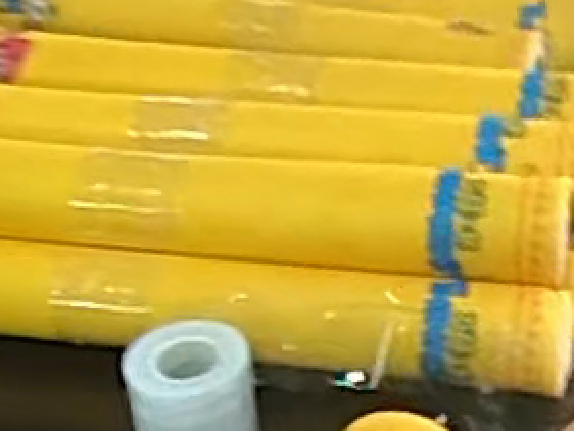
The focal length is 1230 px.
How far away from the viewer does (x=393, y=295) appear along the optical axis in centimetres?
69.0

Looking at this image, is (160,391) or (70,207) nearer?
(160,391)

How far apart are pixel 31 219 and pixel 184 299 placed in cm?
10.8

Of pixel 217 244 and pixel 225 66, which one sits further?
pixel 225 66

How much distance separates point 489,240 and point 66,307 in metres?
0.258

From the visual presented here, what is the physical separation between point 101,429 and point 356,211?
0.842 feet

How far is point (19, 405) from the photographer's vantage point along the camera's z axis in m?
0.844

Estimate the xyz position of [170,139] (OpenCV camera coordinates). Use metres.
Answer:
(-0.073, -0.048, 0.796)

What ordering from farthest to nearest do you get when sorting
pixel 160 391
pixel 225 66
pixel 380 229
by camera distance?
pixel 225 66, pixel 380 229, pixel 160 391

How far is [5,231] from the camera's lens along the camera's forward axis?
77.3 cm

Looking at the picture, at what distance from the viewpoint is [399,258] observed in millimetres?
709

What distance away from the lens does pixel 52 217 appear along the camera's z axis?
0.761m

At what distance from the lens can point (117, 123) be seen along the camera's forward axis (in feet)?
2.674

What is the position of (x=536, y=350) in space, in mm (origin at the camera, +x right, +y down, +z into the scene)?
(138, 75, 670)

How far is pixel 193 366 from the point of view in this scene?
2.152ft

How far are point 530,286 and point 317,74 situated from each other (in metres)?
0.250

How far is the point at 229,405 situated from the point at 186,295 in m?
0.117

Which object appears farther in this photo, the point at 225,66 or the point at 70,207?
the point at 225,66

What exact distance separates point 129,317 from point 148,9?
1.335 feet

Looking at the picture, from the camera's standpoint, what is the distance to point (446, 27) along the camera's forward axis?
0.980 m

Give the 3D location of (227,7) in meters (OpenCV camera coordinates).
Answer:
(-0.050, -0.181, 1.078)

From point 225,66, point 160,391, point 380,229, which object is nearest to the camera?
point 160,391

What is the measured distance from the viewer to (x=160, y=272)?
74.0 cm
